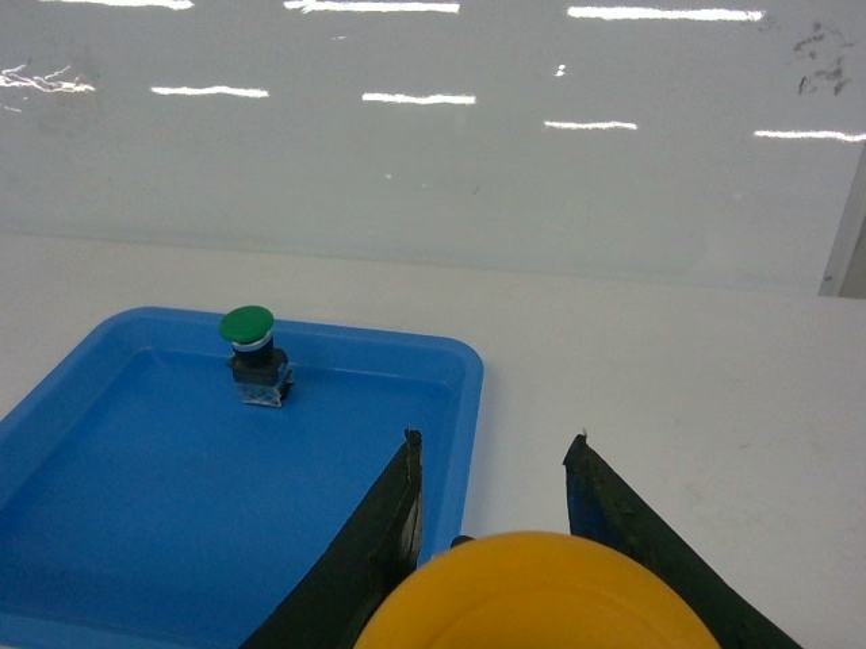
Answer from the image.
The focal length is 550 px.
What gripper opening do I need for the green button?

36mm

At what distance from the camera does the green button appear?

378mm

